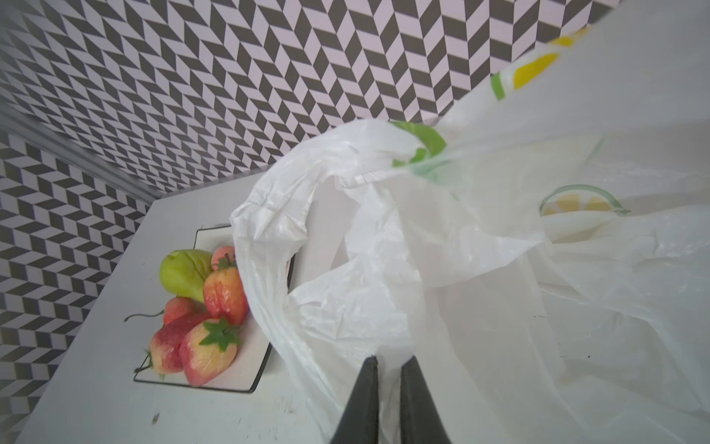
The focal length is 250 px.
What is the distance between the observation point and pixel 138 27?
31.5cm

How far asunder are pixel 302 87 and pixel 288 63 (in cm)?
3.4

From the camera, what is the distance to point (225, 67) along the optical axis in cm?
34.5

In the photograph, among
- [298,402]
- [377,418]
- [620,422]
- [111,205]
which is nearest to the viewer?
[377,418]

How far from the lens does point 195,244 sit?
1.487 ft

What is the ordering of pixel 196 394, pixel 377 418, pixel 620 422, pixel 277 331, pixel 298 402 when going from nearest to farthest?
1. pixel 377 418
2. pixel 277 331
3. pixel 620 422
4. pixel 298 402
5. pixel 196 394

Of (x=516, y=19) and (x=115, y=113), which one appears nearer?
(x=516, y=19)

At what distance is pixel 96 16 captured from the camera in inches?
12.21

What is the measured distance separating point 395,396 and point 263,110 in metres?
0.430

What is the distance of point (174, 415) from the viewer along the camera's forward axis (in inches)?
11.74

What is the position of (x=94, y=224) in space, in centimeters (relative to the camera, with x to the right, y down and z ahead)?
(-63.3, -0.4, 56.7)

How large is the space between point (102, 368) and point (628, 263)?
68.1 cm

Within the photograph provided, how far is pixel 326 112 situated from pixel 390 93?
0.105m

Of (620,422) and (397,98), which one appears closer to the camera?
(620,422)

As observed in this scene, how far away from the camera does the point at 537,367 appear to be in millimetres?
199

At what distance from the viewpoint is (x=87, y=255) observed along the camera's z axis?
1.820ft

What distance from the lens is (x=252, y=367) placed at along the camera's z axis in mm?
277

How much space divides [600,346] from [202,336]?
373 millimetres

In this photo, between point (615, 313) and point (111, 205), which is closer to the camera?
point (615, 313)

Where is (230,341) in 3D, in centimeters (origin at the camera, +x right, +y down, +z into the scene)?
(-15.9, 12.3, 28.1)

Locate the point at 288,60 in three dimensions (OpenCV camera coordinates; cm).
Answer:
(-10.9, -20.6, 32.8)

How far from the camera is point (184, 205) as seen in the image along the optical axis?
0.535m

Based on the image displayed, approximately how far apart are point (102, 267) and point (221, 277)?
20.13 inches
